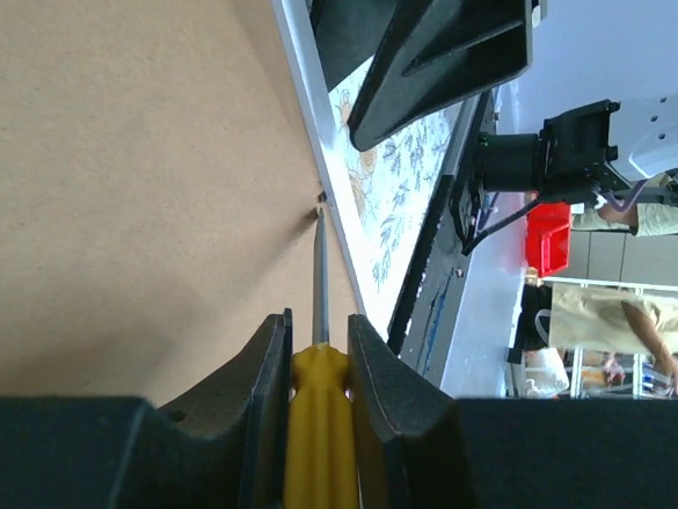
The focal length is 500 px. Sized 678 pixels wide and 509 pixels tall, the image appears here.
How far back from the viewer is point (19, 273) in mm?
123

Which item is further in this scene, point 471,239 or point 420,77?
point 471,239

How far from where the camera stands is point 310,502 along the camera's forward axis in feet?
0.293

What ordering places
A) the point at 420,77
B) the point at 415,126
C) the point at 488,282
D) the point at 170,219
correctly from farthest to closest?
the point at 488,282, the point at 415,126, the point at 420,77, the point at 170,219

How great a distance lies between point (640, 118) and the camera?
436 millimetres

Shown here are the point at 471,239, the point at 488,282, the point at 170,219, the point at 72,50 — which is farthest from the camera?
the point at 488,282

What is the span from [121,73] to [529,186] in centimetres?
46.0

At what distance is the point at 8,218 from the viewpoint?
0.119m

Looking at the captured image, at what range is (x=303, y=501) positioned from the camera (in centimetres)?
9.0

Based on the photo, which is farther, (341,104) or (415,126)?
(415,126)

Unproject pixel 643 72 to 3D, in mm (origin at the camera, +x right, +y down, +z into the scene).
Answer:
(453, -271, 745)

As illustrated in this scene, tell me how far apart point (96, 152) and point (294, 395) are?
8.9 cm

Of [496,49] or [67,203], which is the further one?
[496,49]

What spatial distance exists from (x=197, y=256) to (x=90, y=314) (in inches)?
1.82

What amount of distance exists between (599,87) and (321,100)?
2.325 ft

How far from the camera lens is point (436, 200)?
47.6 centimetres

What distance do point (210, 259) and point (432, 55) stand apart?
0.115m

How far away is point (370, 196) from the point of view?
0.323 m

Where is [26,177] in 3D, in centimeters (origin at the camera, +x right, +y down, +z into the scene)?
(-7.9, -1.9, 12.2)

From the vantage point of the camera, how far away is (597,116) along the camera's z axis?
1.528 ft

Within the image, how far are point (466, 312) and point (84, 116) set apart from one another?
0.506 m

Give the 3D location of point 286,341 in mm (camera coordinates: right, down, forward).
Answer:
(-13, 21, 120)

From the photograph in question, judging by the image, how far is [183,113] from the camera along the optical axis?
17.0 centimetres
